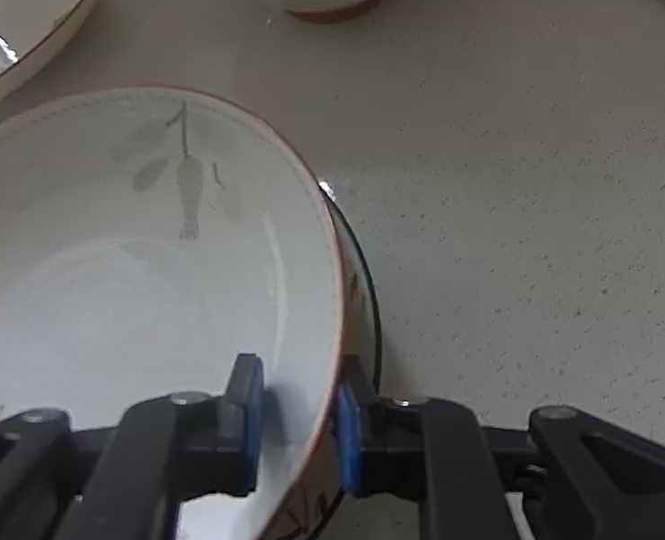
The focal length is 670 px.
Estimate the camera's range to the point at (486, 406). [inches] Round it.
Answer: approximately 8 inches
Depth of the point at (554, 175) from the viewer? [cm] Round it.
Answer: approximately 24 centimetres
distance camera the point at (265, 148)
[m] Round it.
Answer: approximately 0.17 metres
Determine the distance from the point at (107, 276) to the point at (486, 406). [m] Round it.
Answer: approximately 0.12 metres
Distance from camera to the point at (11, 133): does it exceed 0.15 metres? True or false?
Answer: true
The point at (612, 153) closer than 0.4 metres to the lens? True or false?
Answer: true
